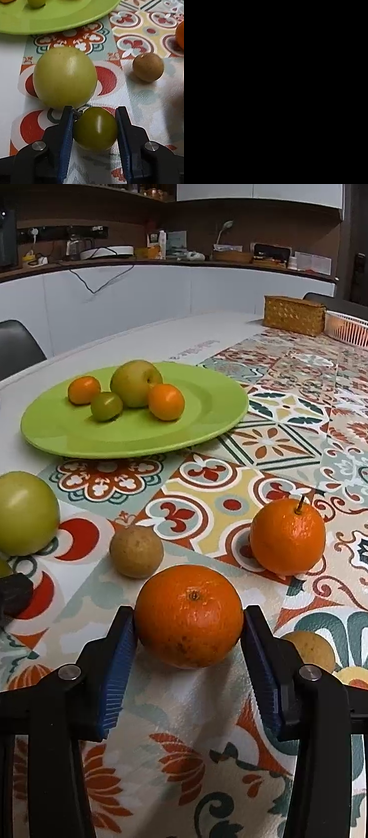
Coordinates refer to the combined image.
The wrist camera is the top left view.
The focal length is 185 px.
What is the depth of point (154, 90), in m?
0.162
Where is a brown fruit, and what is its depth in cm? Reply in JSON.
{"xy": [148, 67], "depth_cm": 15.2}
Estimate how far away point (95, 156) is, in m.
0.122
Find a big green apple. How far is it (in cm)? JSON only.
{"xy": [64, 81], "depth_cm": 11.9}
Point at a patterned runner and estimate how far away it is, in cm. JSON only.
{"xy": [145, 17], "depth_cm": 23.9}
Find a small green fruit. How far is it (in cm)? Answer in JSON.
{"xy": [96, 128], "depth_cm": 10.3}
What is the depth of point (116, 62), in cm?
18.2
